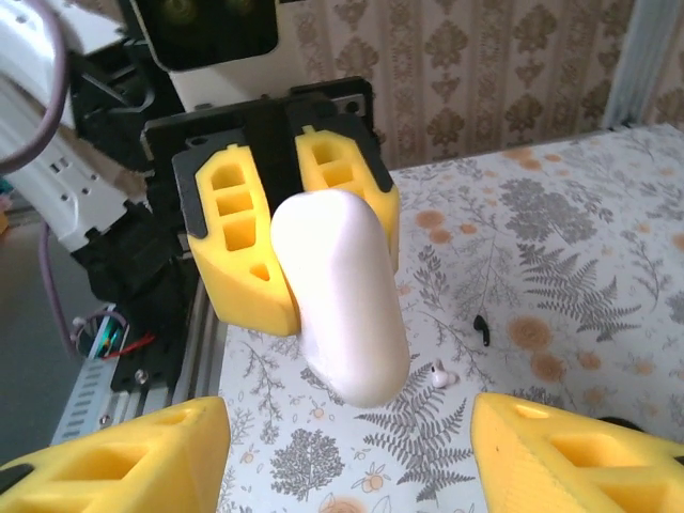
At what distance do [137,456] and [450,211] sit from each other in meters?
0.558

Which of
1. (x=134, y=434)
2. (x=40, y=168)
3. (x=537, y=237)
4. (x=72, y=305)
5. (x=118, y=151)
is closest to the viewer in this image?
(x=134, y=434)

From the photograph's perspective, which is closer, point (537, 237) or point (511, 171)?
point (537, 237)

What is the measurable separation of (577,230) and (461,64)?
1.093 feet

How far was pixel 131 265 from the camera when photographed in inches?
16.06

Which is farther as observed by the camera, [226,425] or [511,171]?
[511,171]

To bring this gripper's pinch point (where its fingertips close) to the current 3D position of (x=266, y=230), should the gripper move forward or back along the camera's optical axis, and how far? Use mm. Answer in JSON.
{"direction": "forward", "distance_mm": 32}

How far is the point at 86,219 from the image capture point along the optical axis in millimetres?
378

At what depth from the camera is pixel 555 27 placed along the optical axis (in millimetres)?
651

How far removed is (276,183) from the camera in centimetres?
17.6

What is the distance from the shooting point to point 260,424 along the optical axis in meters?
0.390

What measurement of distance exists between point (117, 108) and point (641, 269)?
0.521 metres

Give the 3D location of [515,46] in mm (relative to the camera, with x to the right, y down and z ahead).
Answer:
(274, -337, 664)

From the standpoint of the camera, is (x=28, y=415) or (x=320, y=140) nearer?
(x=320, y=140)

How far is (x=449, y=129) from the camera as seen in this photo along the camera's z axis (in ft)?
2.437

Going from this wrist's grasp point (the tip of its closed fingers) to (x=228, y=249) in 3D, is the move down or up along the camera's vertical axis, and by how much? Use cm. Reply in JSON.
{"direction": "up", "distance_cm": 3.8}

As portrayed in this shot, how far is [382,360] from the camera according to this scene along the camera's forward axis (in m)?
0.104

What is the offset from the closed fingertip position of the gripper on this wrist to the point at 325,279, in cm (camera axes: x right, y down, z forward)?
(-0.6, -3.0, 0.7)

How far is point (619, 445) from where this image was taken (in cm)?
6.7

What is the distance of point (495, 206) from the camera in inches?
22.82

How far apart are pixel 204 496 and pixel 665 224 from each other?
60.3 cm

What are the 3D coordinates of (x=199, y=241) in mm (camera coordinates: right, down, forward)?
(-43, -4, 122)

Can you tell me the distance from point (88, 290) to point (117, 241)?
0.757 ft

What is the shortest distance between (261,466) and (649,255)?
1.551 feet

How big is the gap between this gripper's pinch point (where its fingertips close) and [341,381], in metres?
0.014

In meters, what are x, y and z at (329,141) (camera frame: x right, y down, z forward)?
(-0.005, -0.040, 0.145)

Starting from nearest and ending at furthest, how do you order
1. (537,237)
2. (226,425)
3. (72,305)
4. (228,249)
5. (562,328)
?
(226,425), (228,249), (562,328), (537,237), (72,305)
